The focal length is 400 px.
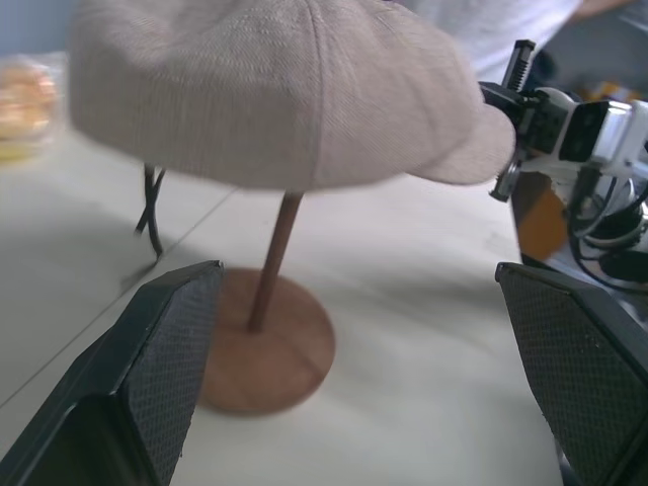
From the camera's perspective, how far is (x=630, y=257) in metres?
0.385

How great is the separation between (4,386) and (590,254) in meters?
0.508

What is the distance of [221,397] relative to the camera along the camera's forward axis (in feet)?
0.918

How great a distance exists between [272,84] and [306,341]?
0.239 m

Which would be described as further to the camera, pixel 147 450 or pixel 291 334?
pixel 291 334

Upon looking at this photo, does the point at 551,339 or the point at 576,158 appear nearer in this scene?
the point at 551,339

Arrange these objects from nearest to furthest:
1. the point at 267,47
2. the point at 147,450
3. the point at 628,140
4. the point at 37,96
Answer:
the point at 147,450 → the point at 267,47 → the point at 628,140 → the point at 37,96

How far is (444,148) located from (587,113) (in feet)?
0.522

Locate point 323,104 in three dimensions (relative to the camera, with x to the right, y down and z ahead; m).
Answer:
(0.000, -0.048, 0.137)

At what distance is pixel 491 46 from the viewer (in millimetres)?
769

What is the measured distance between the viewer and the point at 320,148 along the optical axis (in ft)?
0.472

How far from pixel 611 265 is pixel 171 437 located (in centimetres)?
45.8

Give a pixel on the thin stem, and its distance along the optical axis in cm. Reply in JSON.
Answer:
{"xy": [274, 258], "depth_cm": 27.2}

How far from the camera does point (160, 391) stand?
0.218ft

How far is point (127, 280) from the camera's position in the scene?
33.7 cm

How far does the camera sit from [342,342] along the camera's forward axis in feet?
1.172

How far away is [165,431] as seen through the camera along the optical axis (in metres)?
0.068

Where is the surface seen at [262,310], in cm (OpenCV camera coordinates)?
(-4.8, 5.1, 31.0)
